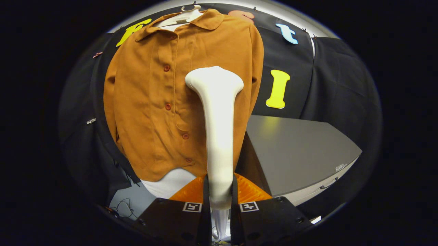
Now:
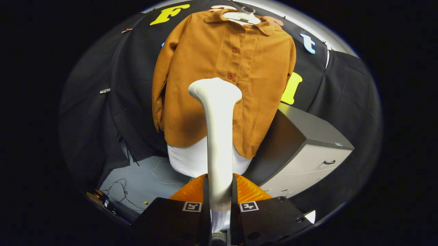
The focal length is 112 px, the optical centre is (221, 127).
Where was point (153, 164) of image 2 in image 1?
hidden
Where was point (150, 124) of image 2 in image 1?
hidden
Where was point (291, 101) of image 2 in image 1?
[282, 105]
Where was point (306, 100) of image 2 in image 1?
[298, 100]
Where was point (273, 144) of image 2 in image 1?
hidden
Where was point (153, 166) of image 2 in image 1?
hidden
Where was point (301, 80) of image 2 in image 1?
[288, 77]
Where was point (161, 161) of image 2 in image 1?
hidden
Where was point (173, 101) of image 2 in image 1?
[126, 142]
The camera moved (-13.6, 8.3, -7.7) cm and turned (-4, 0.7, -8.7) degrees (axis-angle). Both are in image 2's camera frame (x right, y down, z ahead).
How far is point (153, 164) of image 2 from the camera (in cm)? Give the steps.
In image 1: hidden, so can't triangulate
Depth ≈ 112.6 cm
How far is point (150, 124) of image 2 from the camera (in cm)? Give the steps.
In image 1: hidden, so can't triangulate
Depth ≈ 80.0 cm
